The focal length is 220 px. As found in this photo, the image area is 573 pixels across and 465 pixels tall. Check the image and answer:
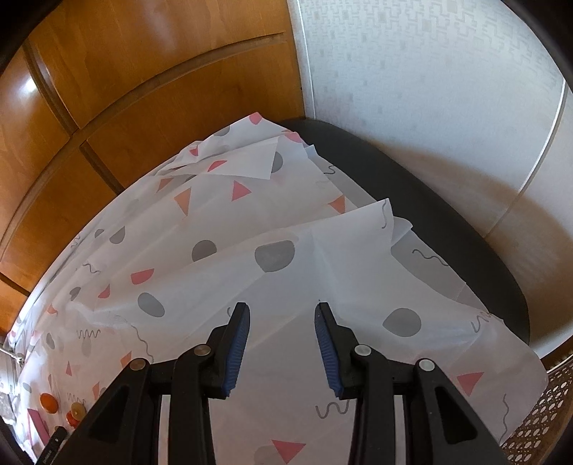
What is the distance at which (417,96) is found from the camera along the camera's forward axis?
7.37 inches

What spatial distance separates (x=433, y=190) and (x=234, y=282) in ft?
0.947

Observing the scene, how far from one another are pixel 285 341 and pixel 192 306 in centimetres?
8.7

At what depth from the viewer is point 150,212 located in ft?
0.790

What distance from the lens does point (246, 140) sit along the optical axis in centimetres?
26.0

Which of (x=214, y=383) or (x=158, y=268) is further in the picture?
(x=158, y=268)

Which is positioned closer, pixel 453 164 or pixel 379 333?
pixel 379 333

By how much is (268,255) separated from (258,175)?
127mm

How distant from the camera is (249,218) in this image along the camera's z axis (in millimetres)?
246

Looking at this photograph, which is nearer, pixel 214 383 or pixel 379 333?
pixel 214 383

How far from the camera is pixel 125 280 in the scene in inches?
8.95

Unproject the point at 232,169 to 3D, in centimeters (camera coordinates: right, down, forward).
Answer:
(-6.0, -9.8, 25.2)

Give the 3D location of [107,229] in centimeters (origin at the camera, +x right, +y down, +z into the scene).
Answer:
(-29.4, -3.5, 28.6)

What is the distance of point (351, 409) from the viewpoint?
137 mm

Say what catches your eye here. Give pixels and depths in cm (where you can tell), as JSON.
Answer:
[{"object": "pale wall", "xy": [430, 72]}, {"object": "dark tabletop", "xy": [448, 215], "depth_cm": 21.5}]

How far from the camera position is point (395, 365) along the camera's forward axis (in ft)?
0.225

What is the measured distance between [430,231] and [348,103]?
24.9 centimetres

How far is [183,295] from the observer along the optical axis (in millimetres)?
178
